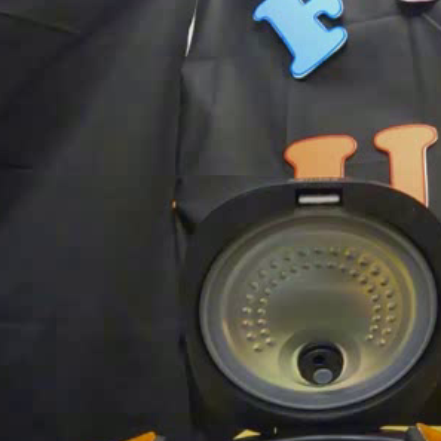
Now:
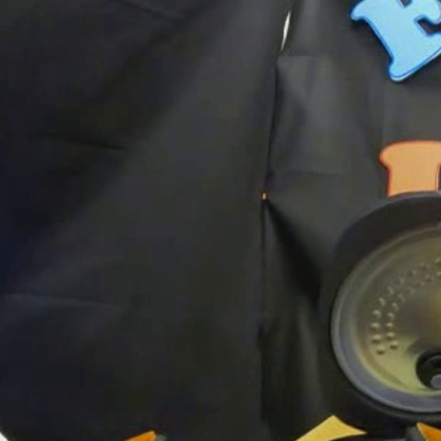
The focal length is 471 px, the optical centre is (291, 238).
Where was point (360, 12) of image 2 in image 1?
[261, 12]
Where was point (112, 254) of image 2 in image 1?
[25, 273]
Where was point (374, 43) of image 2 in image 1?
[276, 42]
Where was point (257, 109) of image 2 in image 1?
[162, 117]
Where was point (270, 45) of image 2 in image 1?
[175, 52]
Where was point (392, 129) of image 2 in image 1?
[296, 127]
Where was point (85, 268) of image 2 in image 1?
[0, 288]
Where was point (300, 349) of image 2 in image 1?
hidden
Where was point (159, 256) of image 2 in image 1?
[72, 271]
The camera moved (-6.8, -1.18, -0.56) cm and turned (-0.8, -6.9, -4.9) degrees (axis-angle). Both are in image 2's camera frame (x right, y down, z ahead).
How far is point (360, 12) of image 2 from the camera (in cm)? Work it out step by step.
Same point in image 1: (261, 12)
Lens distortion: too large to triangulate
Depth by eye ~ 107.9 cm
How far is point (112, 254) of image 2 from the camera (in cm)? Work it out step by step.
Same point in image 1: (25, 273)
Lens distortion: too large to triangulate
Depth by eye ~ 85.5 cm
